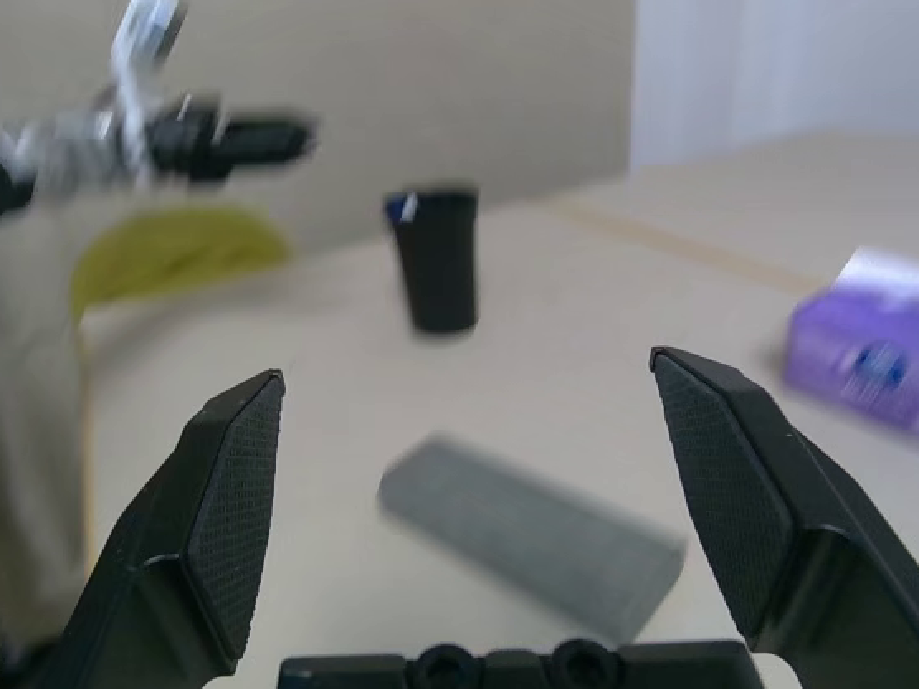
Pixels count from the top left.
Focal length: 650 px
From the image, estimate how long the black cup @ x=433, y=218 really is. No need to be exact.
12 cm
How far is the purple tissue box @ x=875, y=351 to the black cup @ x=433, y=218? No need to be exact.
31 cm
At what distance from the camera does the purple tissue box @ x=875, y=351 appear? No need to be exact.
38 cm
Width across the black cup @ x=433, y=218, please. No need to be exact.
6 cm
